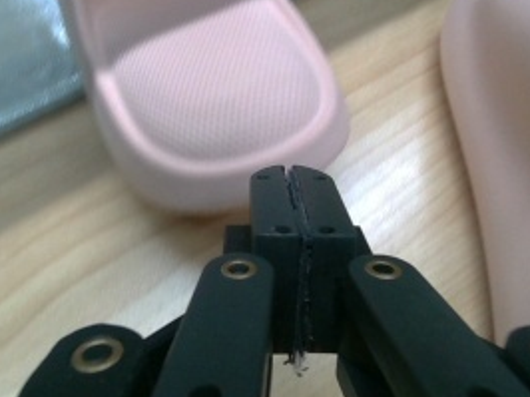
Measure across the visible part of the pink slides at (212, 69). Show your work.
Actual size ~ 8.5 cm
Edges: (95, 105), (316, 38)
Size in the image = sqrt((316 - 95)**2 + (105 - 38)**2) = 231 px
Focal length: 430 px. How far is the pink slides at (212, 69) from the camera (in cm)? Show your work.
Depth = focal length * actual size / size in the image = 430 * 8.5 / 231 = 15.8 cm
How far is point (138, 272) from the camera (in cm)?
16.4
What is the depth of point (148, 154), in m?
0.140
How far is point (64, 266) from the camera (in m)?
0.165
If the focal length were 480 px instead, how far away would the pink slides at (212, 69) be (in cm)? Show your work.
Depth = focal length * actual size / size in the image = 480 * 8.5 / 231 = 17.7 cm
